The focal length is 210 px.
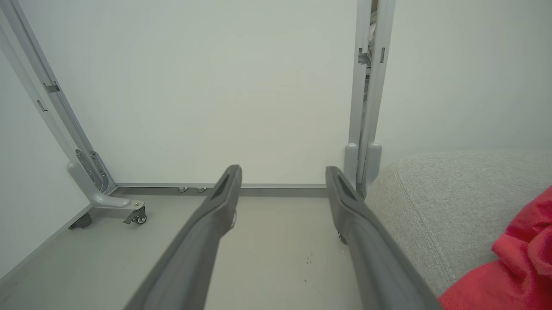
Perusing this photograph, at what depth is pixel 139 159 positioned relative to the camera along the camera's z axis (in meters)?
0.834

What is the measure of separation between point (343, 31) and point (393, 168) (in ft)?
1.237

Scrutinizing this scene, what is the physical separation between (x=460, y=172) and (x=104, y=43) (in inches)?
37.40

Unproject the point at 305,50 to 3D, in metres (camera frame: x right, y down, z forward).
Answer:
(0.076, -0.326, 0.559)

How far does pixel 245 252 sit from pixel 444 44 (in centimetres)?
79.1

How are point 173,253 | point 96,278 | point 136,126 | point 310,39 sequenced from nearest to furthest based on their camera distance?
1. point 173,253
2. point 310,39
3. point 96,278
4. point 136,126

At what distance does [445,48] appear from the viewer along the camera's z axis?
50.4cm

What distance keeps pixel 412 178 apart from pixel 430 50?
0.399m

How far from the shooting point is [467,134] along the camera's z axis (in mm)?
607

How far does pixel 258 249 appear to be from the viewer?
0.667m

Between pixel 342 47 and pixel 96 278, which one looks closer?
pixel 342 47

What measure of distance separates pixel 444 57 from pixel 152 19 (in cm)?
78.6

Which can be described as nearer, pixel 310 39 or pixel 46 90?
pixel 310 39

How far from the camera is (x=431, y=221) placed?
10.40 inches

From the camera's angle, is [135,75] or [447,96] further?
[135,75]

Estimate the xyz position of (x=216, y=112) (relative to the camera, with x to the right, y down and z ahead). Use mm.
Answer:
(-197, -193, 685)

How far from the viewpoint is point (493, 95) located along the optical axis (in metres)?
0.540

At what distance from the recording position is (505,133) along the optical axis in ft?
1.923

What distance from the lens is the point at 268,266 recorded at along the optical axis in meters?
0.616

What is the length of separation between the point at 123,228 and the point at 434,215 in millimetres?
975

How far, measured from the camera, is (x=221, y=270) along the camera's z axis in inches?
24.33

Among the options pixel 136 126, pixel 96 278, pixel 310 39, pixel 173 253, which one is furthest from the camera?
pixel 136 126

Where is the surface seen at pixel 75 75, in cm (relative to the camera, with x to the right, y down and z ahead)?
(-69.1, -32.9, 68.0)
